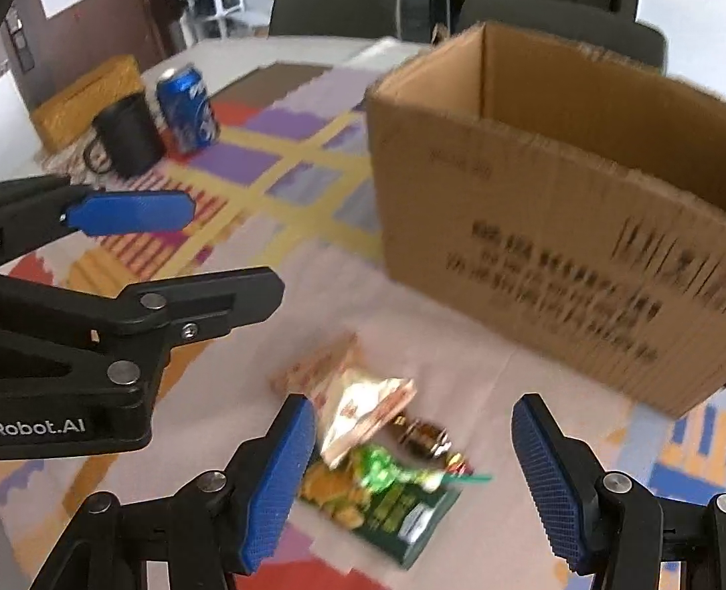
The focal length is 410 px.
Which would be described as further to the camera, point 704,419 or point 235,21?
point 235,21

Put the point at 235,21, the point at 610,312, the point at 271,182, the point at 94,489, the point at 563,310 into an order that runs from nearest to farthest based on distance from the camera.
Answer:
the point at 610,312 < the point at 563,310 < the point at 94,489 < the point at 271,182 < the point at 235,21

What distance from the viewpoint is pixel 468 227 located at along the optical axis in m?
0.205

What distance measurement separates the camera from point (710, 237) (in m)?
0.112

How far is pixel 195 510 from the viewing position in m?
0.070

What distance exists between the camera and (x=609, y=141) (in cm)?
24.4

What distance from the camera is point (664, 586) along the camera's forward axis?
0.139 m

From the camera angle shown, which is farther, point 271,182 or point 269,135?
point 269,135

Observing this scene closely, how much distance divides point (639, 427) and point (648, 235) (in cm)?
13.9

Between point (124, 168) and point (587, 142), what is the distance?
0.536 meters

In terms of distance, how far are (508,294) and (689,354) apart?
107mm

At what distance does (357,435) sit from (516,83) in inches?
10.41

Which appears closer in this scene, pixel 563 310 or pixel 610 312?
pixel 610 312

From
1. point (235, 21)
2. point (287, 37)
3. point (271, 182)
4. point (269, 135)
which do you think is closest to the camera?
point (271, 182)

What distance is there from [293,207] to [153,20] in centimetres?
227.5

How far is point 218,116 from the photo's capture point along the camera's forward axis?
21.66 inches

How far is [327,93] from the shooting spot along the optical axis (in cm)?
53.8

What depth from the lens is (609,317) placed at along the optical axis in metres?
0.180

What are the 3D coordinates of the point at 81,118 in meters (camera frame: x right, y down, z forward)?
(-0.596, -0.354, 0.650)

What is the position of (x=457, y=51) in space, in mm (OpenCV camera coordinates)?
(59, -163, 235)

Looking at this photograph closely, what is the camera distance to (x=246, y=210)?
38.6 cm

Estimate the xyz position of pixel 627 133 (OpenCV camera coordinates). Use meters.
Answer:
(0.182, -0.114, 0.229)

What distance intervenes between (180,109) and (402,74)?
13.74 inches
